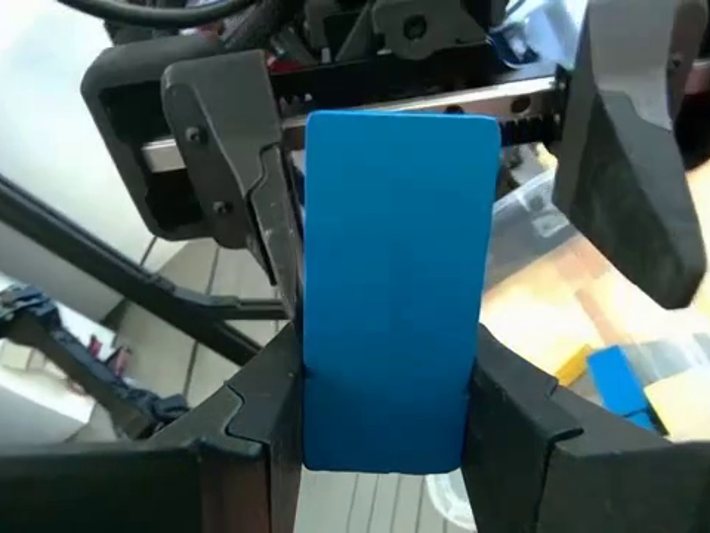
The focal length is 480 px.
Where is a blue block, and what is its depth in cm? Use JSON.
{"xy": [395, 289], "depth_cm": 8.1}
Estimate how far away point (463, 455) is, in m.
0.090
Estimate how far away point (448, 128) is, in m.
0.073
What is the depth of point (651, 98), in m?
0.103
